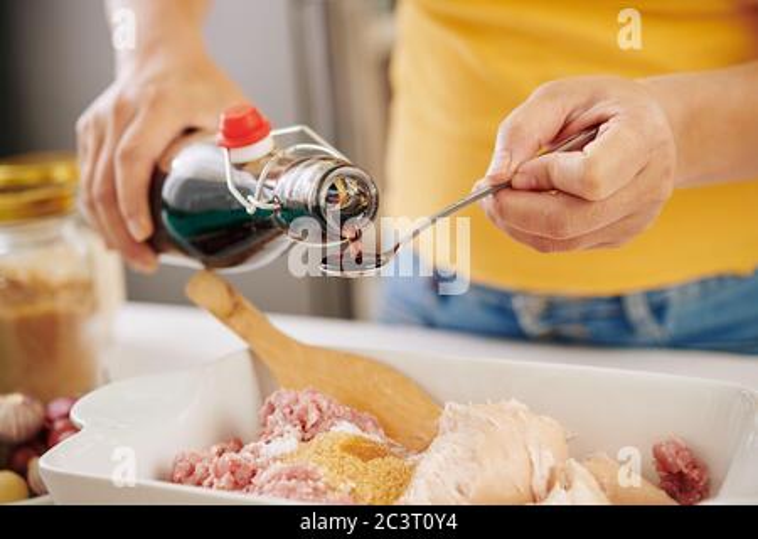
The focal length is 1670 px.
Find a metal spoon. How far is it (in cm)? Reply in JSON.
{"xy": [384, 256], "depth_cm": 89.3}
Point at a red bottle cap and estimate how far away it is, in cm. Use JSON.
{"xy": [241, 127], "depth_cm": 93.4}
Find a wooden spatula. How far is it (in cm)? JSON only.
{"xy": [322, 366], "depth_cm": 95.0}
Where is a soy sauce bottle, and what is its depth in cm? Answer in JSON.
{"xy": [256, 196], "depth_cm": 94.1}
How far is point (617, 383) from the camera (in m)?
0.885
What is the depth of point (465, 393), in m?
0.920
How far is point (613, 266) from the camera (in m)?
1.179
